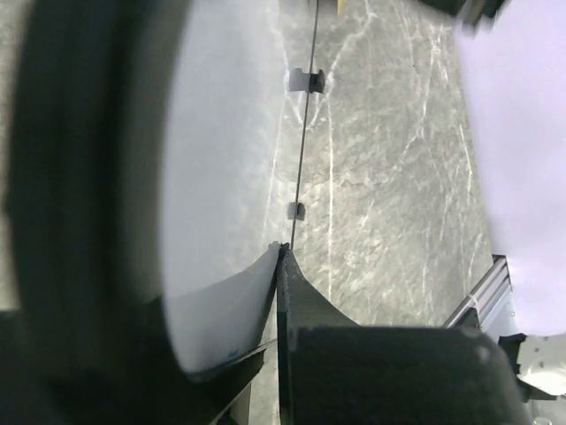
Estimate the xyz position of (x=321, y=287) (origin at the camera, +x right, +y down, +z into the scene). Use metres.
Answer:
(0.047, 0.086, 0.412)

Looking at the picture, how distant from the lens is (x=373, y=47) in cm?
48.3

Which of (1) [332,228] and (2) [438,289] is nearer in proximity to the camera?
(1) [332,228]

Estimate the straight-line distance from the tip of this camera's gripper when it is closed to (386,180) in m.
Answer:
0.385

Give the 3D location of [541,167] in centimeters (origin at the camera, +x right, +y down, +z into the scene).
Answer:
(49.8, -9.0, 65.5)

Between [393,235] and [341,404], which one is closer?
[341,404]

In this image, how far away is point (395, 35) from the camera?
517mm

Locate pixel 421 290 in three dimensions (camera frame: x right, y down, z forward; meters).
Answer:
(0.223, 0.121, 0.550)

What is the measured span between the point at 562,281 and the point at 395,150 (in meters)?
0.506

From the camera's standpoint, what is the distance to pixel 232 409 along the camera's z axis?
71mm

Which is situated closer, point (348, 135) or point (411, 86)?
point (348, 135)

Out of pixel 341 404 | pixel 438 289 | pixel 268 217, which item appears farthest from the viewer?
pixel 438 289

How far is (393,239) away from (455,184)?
21.3cm

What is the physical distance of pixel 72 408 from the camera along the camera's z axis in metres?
0.029

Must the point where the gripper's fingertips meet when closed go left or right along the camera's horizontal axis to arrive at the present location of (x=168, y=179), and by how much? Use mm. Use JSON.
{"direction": "left", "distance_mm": 109}

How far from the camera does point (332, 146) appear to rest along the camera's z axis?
0.428 meters

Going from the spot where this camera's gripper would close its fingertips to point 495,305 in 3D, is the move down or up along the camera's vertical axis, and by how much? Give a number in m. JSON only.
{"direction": "down", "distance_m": 0.174}

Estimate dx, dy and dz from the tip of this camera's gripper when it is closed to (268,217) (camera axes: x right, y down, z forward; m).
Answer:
(-0.008, -0.015, 0.215)

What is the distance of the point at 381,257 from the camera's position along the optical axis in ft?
1.596

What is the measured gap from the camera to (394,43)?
0.515 meters

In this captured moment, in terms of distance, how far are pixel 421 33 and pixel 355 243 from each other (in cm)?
37.8

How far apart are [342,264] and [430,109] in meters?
0.325

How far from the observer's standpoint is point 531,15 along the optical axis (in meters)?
0.587

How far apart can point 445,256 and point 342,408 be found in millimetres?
640

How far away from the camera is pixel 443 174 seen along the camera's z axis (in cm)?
60.0

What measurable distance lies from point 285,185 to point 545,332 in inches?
29.98

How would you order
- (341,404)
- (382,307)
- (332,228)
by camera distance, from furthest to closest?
(382,307) → (332,228) → (341,404)
